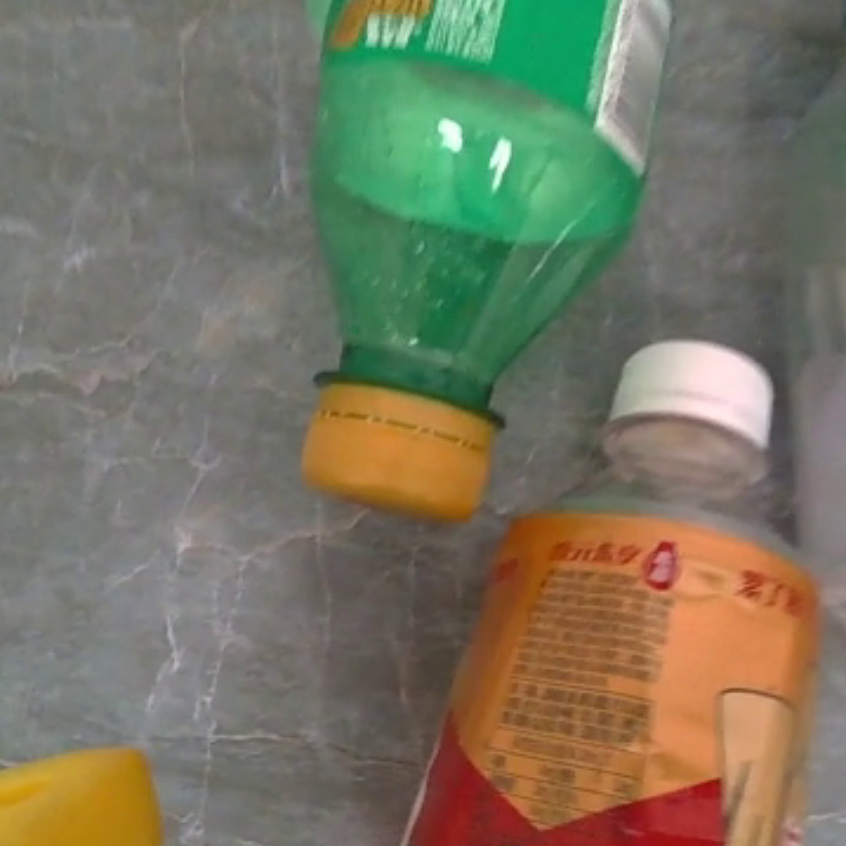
[INFO] distance camera to the green bottle near [488, 17]: 14 cm
[INFO] left-right and up-down from the tool axis to the green bottle near [488, 17]: Left 1 cm; up 7 cm
